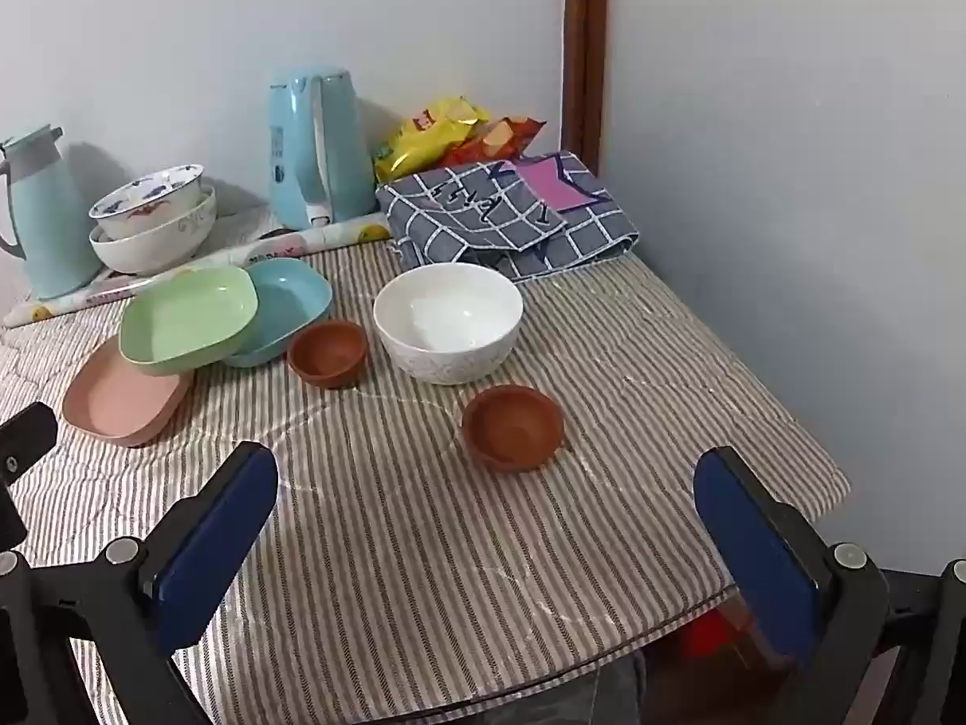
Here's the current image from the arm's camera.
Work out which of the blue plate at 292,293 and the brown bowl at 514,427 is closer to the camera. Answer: the brown bowl
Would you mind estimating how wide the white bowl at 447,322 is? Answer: 11.8 cm
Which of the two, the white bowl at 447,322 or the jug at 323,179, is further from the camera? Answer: the jug
